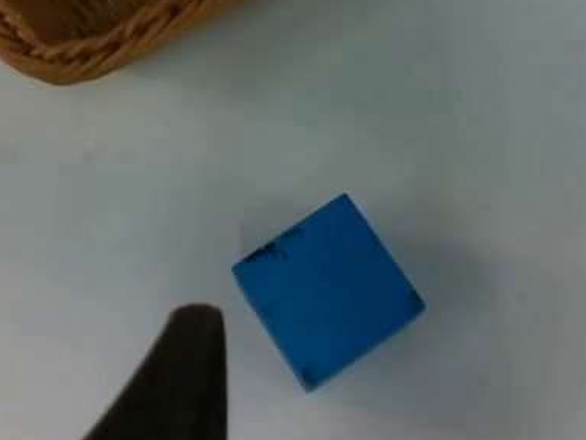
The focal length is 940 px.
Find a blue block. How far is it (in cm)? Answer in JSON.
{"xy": [324, 286], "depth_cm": 32.7}
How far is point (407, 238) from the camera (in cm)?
38.2
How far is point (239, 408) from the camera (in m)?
0.364
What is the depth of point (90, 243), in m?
0.385
